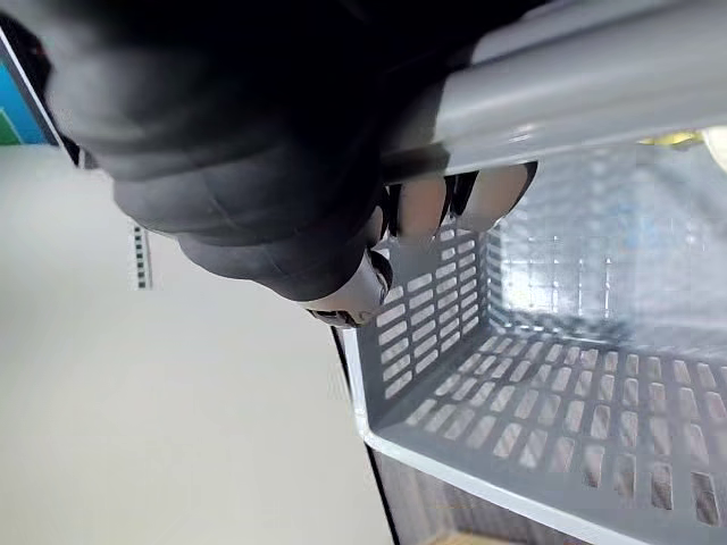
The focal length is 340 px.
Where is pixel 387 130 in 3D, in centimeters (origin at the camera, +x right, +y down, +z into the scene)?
(0.7, -3.3, 7.3)

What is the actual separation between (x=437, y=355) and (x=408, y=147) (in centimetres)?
24.7

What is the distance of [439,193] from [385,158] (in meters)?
0.019

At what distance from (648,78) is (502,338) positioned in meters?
0.302

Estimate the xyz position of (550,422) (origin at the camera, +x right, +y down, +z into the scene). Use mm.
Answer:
(134, 94, 233)

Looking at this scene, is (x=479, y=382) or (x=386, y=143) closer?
(x=386, y=143)

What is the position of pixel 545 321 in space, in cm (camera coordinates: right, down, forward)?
(17.7, 3.4, 31.6)

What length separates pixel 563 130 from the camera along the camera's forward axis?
0.207 feet

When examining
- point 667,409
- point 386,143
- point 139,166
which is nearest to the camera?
point 139,166

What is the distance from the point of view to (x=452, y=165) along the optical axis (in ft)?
0.251

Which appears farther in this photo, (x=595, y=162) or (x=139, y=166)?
(x=595, y=162)

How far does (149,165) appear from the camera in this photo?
0.052m

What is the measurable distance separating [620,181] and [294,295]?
275 mm

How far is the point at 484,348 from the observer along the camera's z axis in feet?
1.042

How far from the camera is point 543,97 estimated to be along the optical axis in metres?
0.061

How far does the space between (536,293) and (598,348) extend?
0.212 ft

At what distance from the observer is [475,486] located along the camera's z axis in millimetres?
194

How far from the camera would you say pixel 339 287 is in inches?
3.33

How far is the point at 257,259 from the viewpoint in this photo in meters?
0.069

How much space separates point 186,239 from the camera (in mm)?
69

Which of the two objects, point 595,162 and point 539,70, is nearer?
point 539,70

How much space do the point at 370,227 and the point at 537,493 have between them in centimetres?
19.2

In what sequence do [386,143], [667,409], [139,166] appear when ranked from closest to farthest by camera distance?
1. [139,166]
2. [386,143]
3. [667,409]
